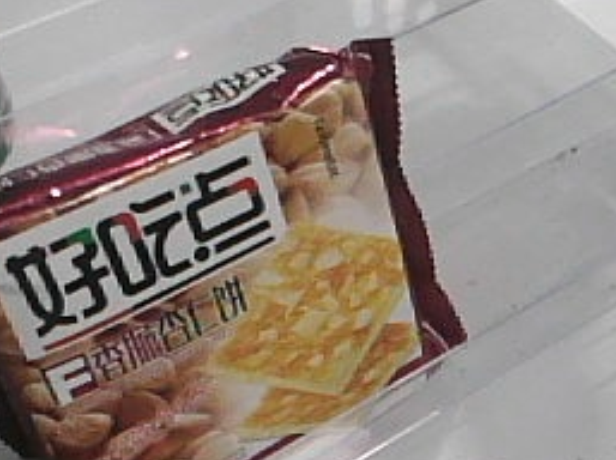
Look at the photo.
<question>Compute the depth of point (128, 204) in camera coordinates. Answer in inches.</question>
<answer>~12 in</answer>
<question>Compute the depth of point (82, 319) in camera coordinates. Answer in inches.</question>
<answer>~13 in</answer>
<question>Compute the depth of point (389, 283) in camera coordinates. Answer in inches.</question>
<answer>~14 in</answer>
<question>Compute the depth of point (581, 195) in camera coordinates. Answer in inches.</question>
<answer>~18 in</answer>
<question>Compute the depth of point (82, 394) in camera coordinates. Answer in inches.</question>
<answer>~13 in</answer>
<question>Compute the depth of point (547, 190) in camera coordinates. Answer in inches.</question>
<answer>~18 in</answer>
